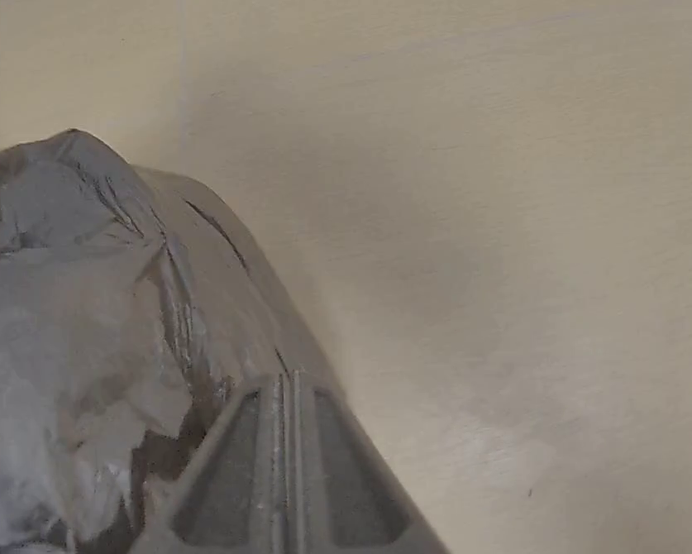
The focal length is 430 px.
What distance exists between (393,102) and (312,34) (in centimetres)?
8.8

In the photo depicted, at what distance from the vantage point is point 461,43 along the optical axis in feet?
0.936

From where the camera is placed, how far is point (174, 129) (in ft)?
1.021

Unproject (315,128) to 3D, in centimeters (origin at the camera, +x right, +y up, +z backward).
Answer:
(-2.1, 10.7, -29.9)

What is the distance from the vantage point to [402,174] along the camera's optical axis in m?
0.291

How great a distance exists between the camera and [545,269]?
0.278 metres

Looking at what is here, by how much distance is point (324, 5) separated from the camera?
29.8 centimetres

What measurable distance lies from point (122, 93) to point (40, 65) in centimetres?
13.1

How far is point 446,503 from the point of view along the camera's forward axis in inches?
11.17

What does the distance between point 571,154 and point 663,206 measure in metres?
0.076

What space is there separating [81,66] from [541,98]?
0.406 m

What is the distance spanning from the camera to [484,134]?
28.3 cm

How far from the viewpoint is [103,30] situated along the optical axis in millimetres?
324

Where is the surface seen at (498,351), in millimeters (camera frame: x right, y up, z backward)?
(98, -50, -282)

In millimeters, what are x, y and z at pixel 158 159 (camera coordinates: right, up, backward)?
(-149, 89, -312)

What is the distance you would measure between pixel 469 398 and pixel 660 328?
0.137 metres

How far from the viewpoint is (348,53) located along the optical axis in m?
0.296

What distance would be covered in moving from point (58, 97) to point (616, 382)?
1.692ft
